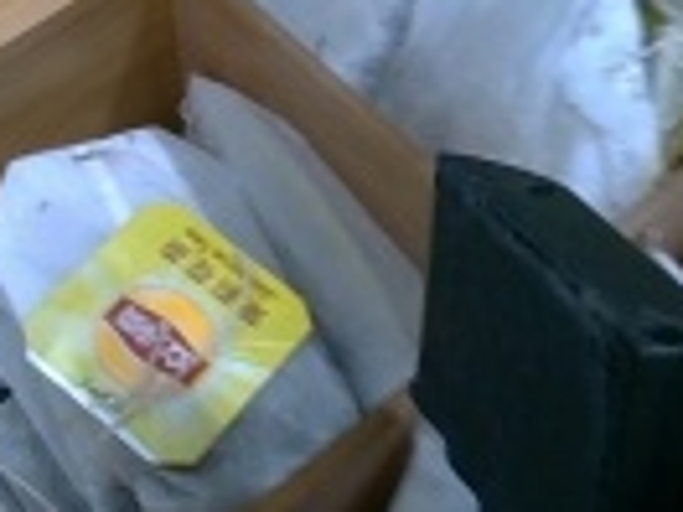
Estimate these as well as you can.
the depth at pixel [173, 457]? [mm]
135 millimetres
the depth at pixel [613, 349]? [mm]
75 millimetres
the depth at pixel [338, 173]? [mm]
149 millimetres
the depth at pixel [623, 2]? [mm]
149 millimetres
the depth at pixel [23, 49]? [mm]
142 millimetres
